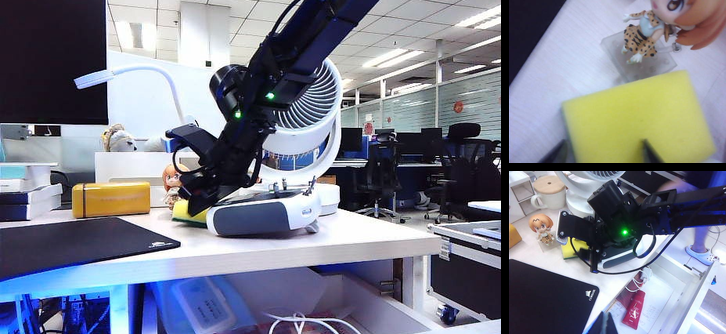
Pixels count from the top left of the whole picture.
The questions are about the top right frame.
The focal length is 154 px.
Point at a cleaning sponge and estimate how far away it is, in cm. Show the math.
Location: (641, 119)
Endpoints: (572, 147), (701, 112)
Size in the image = √((701 − 572)² + (147 − 112)²) = 134 px
Real size ≈ 9.8 cm
Depth = focal length × real size ÷ size in the image = 154 × 9.8 ÷ 134 = 11.3 cm
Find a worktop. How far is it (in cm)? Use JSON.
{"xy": [560, 68], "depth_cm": 13.7}
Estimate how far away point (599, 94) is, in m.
0.10
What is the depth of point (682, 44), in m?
0.11
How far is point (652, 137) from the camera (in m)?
0.10
